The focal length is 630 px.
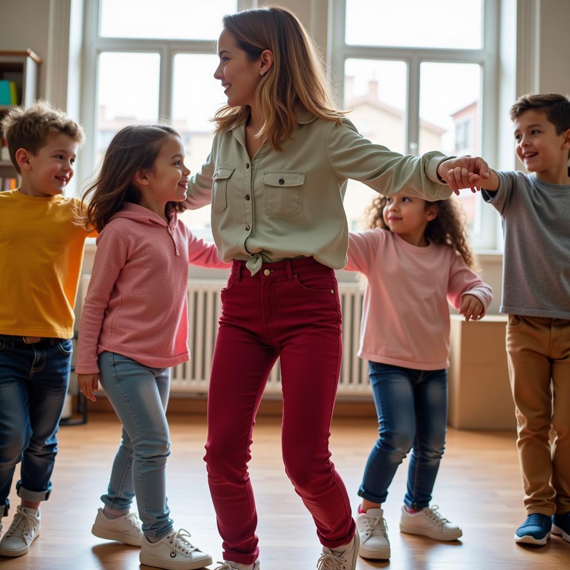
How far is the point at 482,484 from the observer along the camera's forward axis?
240 centimetres

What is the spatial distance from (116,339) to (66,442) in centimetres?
151

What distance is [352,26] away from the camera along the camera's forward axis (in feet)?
13.2

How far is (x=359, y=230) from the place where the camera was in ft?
6.99

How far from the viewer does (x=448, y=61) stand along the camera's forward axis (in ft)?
13.3

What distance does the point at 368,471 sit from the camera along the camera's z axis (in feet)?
5.95

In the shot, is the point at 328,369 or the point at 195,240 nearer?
the point at 328,369

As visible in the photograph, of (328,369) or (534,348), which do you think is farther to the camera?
(534,348)

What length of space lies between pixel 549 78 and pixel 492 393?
185 cm

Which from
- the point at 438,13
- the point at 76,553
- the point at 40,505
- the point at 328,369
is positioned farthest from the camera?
the point at 438,13

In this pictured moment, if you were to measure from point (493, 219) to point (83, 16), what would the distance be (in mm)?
2868

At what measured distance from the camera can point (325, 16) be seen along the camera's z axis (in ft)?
11.8

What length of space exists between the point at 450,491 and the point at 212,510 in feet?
2.90

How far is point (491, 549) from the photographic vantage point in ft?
5.78

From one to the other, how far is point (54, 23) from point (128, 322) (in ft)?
8.98

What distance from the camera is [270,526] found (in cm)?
190

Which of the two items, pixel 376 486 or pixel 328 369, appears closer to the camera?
pixel 328 369

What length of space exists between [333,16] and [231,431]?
324cm

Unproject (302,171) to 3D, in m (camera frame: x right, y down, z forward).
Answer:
(0.04, -0.25, 1.38)

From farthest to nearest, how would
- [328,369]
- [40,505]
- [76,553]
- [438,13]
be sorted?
1. [438,13]
2. [40,505]
3. [76,553]
4. [328,369]

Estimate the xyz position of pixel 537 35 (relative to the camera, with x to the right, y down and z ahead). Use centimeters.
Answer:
(148, -145, 370)

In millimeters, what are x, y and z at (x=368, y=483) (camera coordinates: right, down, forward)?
(240, 569, 1812)

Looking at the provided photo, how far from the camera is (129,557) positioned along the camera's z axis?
5.46 ft
